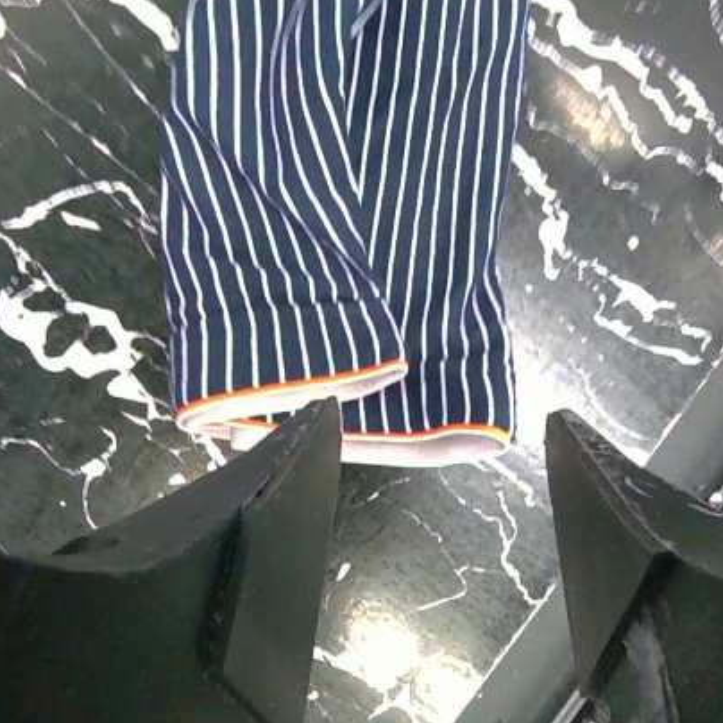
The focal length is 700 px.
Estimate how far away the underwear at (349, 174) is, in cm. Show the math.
Real size ≈ 10.4 cm
Edges: (162, 164), (505, 183)
Size in the image = √((505 - 162)² + (183 - 164)²) = 344 px
Distance = focal length · real size / size in the image = 700 · 10.4 / 344 = 21.2 cm
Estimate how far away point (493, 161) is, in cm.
22.8
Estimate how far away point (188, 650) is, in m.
0.062
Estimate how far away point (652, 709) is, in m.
0.077
